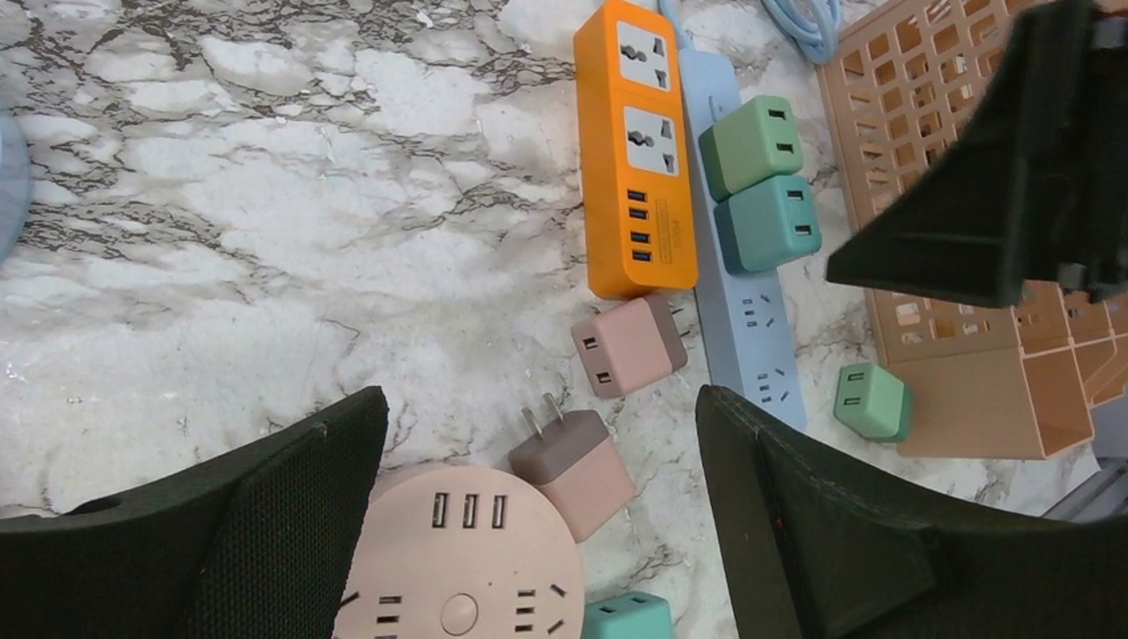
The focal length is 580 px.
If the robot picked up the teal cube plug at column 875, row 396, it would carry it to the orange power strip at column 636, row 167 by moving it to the left in the frame.
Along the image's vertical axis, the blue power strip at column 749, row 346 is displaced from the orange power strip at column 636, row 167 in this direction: down.
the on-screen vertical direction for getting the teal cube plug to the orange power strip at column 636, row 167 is up
